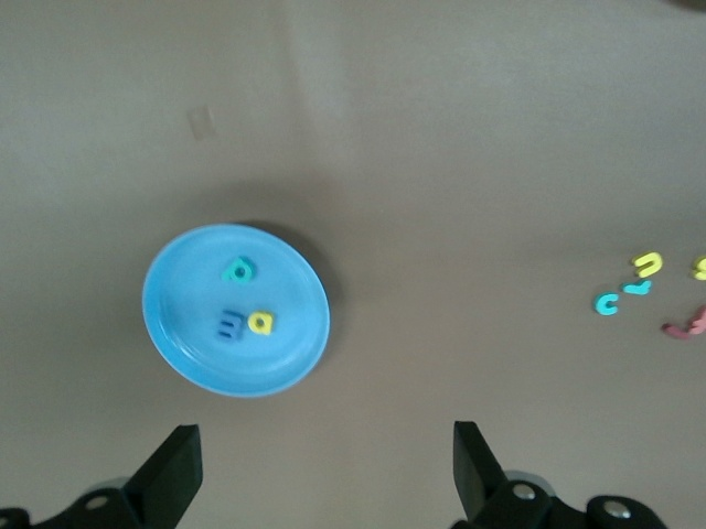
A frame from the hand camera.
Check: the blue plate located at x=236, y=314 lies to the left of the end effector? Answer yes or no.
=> Yes
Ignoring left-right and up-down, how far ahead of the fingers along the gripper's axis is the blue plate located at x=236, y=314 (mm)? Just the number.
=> 302
